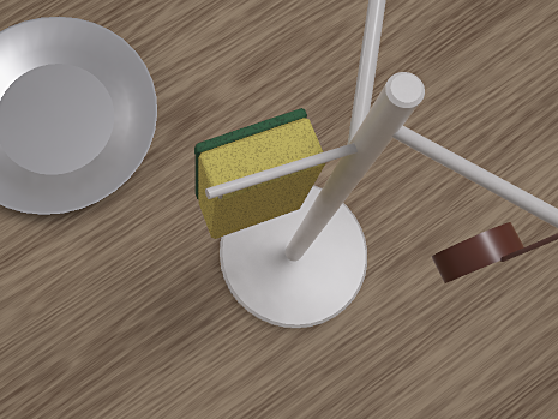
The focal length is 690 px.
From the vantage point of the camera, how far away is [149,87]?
0.76 meters

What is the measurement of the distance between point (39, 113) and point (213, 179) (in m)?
0.44

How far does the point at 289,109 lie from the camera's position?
792 mm

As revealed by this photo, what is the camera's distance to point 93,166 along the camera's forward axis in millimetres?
744

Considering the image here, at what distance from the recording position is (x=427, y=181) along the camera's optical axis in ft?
2.58

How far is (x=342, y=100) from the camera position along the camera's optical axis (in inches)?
31.58

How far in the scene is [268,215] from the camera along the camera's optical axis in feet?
1.57

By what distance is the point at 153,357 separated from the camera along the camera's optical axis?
2.319ft

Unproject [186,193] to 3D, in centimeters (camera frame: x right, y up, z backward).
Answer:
(-10.3, 1.7, -75.4)

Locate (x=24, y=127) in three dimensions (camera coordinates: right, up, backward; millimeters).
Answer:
(-287, 92, -749)

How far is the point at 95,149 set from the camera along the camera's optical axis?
2.465ft

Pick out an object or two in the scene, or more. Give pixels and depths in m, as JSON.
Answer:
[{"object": "plate", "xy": [51, 115], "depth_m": 0.756}]
